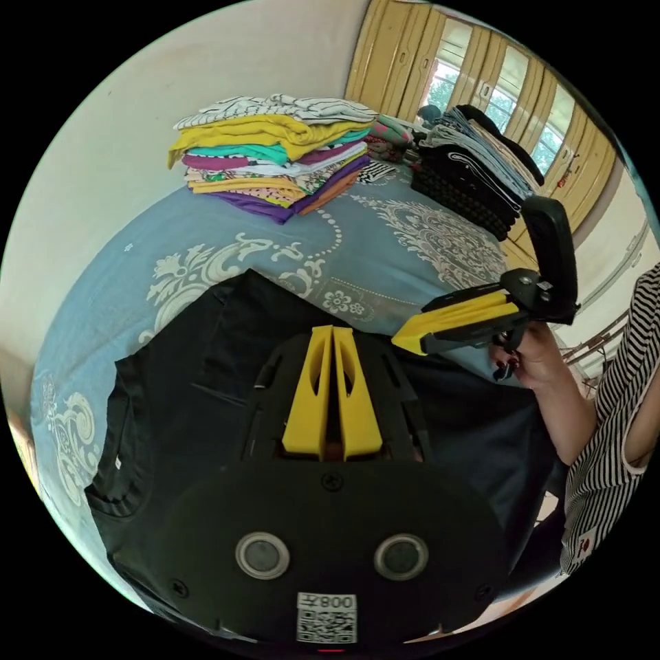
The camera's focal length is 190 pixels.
Looking at pixel (438, 205) and pixel (460, 238), the one further back is pixel (438, 205).
Looking through the camera, pixel (197, 458) is about 17.3 centimeters away.
Comparing how far pixel (368, 194) and pixel (376, 225) are from the camera, the nearer is pixel (376, 225).
Pixel (184, 346) sits 23.2 centimeters from the camera.
In this image, the depth of pixel (197, 321) is roughly 25.1 centimeters.
